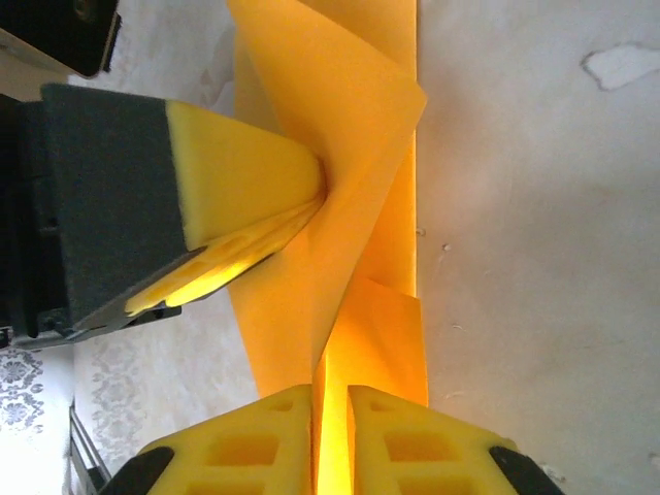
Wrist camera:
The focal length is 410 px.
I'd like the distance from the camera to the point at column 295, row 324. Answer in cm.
Close to 13.4 cm.
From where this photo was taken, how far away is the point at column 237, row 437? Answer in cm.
7.0 cm, roughly.
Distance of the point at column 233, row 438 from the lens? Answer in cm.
The camera is 7.0 cm from the point at column 233, row 438.
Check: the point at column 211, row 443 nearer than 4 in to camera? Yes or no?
Yes.
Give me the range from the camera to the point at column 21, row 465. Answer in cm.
Close to 57.1 cm.
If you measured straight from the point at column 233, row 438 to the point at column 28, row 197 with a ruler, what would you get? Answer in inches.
It's about 3.2 in.
